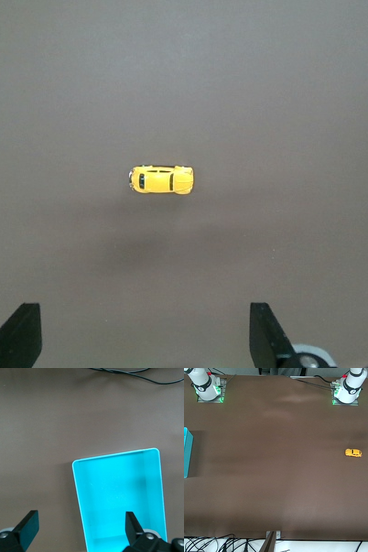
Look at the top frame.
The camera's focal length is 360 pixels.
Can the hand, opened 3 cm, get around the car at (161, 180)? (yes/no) No.
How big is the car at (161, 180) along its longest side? 10.7 cm.
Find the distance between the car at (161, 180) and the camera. 59.3 cm.
